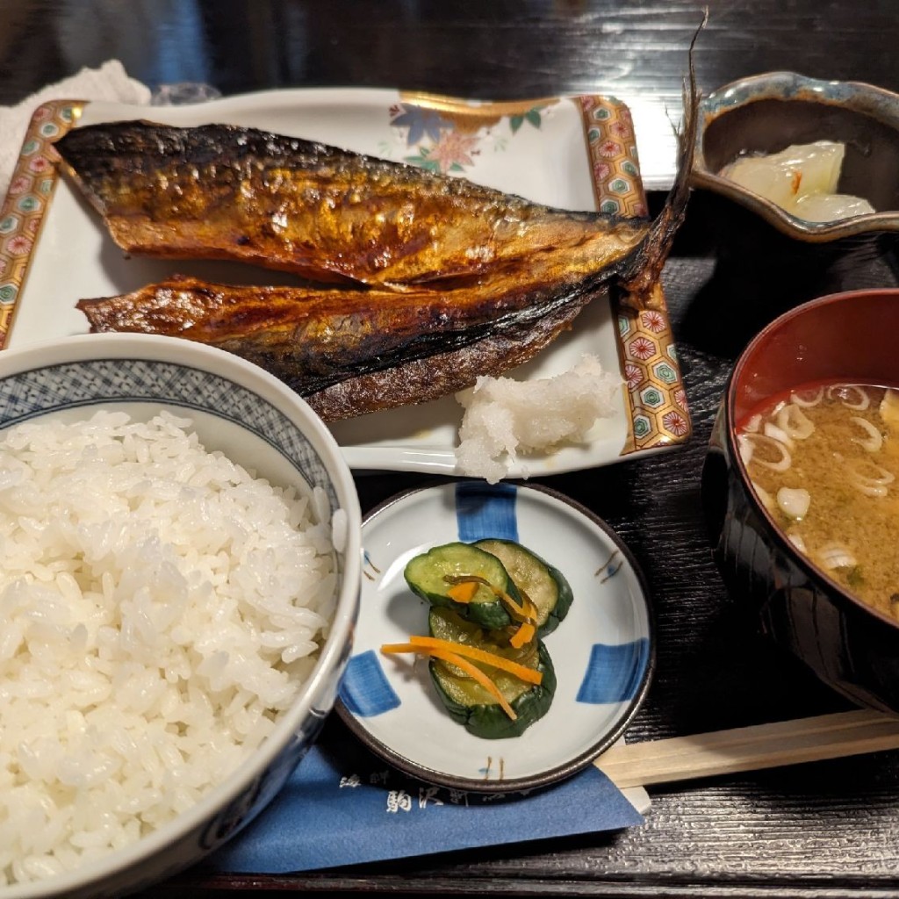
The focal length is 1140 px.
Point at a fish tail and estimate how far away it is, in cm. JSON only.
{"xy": [672, 212], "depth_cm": 40.5}
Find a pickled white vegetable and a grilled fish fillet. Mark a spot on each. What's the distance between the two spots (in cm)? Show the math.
Pickled white vegetable: at (799, 180), depth ≈ 42.4 cm
Grilled fish fillet: at (367, 238), depth ≈ 42.3 cm
Difference across the image ≈ 16.3 cm
Depth difference = 42.4 - 42.3 = 0.1 cm
Total distance = √(difference across the image² + depth difference²) = √(16.3² + 0.1²) = 16.3 cm
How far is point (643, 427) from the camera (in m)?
0.377
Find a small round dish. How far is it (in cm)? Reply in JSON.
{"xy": [573, 647], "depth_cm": 34.8}
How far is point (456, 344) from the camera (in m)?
0.385
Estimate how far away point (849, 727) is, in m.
0.323
